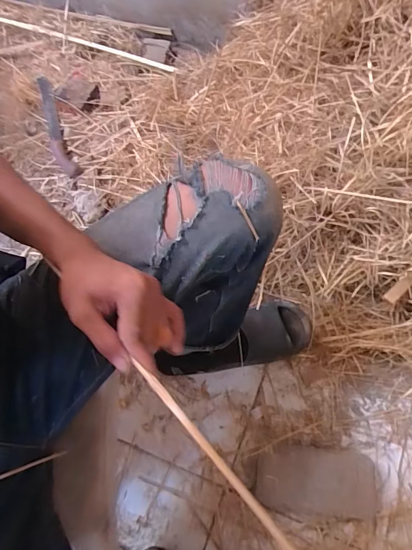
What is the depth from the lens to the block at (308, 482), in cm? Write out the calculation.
Edge pixels: (255, 480), (376, 487)
True size across the line of sight ≈ 22.3 cm
Size in pixels = √((376 - 255)² + (487 - 480)²) = 121 px
Focal length ≈ 400 px
Depth = focal length × true size / size in pixels = 400 × 22.3 / 121 = 73.7 cm
